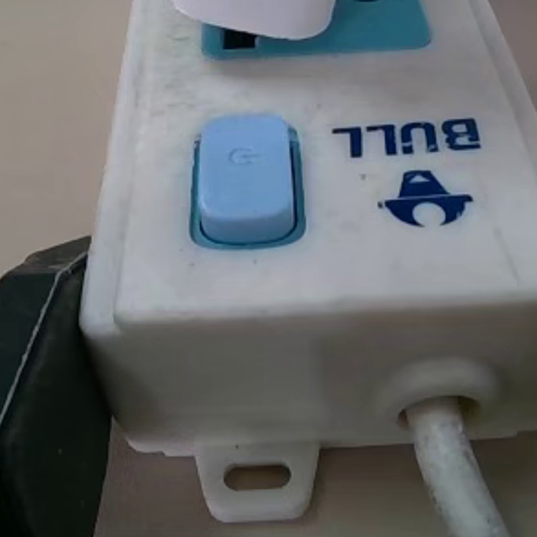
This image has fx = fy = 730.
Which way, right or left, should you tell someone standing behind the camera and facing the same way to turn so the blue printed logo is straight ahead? Right
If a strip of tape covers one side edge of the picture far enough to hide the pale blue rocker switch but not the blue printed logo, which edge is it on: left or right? Left
